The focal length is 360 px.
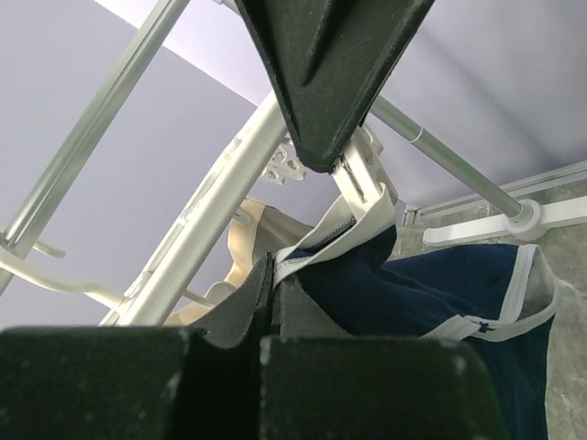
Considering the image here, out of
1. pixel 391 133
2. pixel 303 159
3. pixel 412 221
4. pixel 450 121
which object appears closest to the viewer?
pixel 303 159

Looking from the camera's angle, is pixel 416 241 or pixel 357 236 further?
pixel 416 241

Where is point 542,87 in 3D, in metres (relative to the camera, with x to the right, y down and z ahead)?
(0.332, -0.179, 0.471)

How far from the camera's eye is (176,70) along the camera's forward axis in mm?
638

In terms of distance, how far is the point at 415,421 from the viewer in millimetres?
29

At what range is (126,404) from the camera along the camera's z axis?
30mm

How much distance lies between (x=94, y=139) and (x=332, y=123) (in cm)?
23.4

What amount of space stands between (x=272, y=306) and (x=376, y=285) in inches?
2.64

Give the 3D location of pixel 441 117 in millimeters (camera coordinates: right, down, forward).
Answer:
(240, -168, 575)

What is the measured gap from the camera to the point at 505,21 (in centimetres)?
41.4

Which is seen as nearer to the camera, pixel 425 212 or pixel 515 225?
pixel 515 225

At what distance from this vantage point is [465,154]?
628 millimetres

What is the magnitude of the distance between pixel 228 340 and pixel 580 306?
0.517m

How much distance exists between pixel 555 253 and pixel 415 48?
1.111 feet

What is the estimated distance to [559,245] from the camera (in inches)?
19.10

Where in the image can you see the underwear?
(440, 284)

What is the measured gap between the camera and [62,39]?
0.557 m

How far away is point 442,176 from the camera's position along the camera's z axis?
2.301 ft
